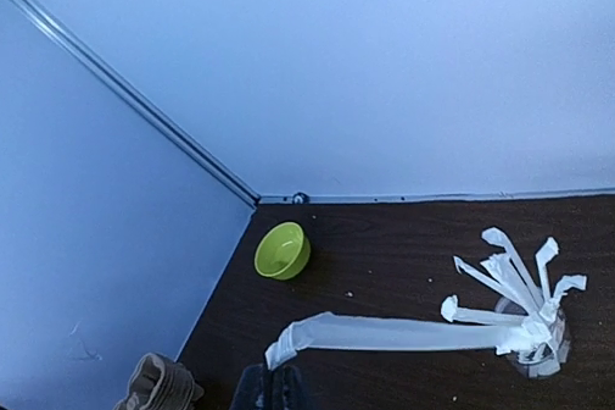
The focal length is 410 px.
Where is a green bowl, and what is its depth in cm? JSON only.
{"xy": [280, 253], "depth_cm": 77.9}
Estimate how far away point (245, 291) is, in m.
0.812
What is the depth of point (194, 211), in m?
0.941
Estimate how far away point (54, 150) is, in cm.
75.5
